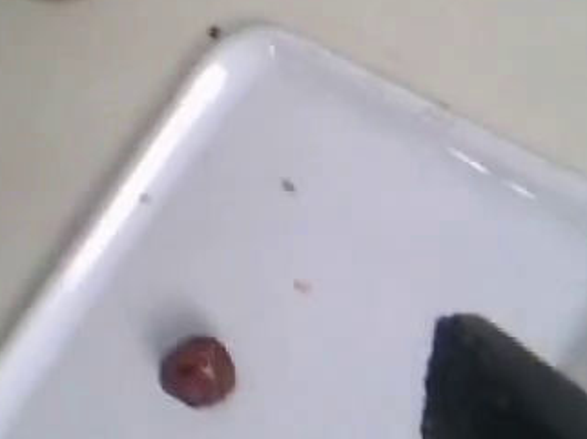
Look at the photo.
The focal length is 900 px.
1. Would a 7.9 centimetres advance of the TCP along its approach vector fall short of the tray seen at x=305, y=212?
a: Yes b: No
a
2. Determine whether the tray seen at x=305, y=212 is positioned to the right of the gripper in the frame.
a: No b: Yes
b
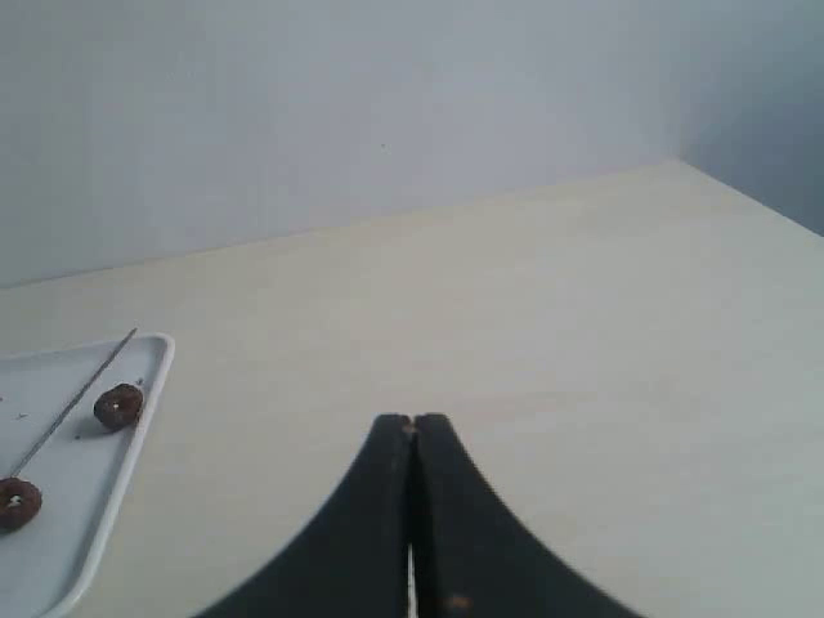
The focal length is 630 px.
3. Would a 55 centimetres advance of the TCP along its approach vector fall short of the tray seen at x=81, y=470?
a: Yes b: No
b
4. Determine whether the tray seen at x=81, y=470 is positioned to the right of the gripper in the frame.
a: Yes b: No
b
